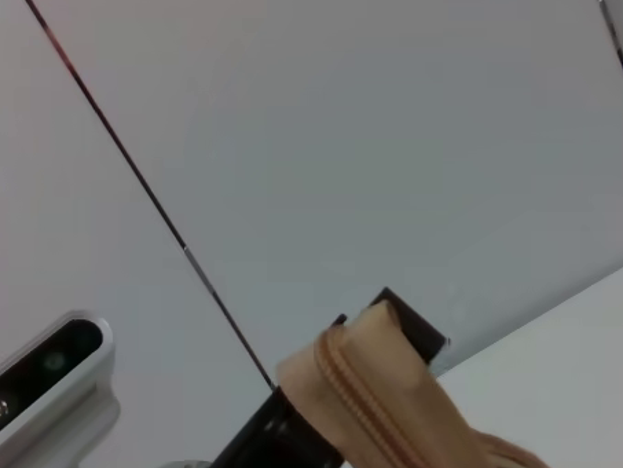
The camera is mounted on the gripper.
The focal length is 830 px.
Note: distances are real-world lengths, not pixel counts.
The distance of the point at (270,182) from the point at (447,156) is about 153 millimetres.
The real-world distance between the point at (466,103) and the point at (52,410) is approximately 508 millimetres.
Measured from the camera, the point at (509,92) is 700 millimetres away.
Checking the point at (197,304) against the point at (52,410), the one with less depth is the point at (52,410).
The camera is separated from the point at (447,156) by 709 millimetres.
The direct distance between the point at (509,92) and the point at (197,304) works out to 320 millimetres.
